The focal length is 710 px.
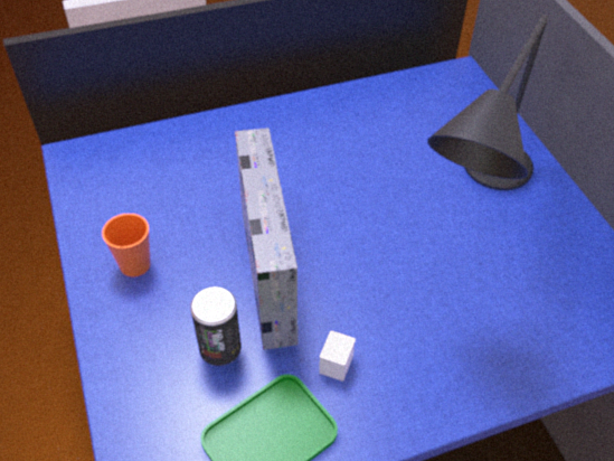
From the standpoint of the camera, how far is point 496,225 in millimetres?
1289

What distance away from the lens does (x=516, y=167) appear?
0.948m

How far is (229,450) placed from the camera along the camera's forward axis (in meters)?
1.007

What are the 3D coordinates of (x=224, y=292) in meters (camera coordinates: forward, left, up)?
(1.038, 0.120, -0.090)

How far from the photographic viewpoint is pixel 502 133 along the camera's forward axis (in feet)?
2.890

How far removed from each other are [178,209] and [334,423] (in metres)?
0.506

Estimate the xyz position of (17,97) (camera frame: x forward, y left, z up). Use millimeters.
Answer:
(2506, 1002, 459)

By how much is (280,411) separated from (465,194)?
560mm

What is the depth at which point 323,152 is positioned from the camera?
4.625 feet

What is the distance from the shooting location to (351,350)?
1.076 meters

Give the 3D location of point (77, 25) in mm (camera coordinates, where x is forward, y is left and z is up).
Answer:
(2301, 730, 654)

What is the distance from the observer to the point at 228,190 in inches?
52.75

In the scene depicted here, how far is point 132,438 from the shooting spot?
1.021 metres

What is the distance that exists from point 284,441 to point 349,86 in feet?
2.690

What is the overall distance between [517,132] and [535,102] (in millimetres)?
573

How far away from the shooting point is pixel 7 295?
1.962m

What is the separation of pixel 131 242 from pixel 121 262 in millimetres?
56
